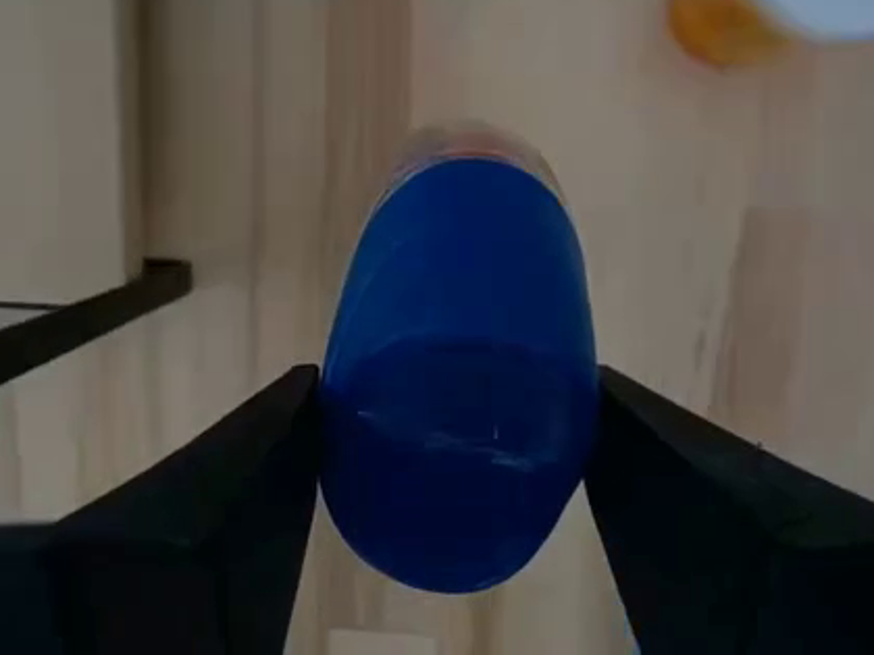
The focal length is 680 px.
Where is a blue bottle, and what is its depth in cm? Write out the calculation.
Position in the image: (458, 373)
Edges: (325, 358), (594, 358)
Size in pixels = 594 - 325 = 269 px
Physical size ~ 3.6 cm
Depth = focal length * physical size / size in pixels = 680 * 3.6 / 269 = 9.1 cm
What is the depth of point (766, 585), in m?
0.061
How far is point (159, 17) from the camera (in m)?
0.220
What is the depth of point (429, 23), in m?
0.214
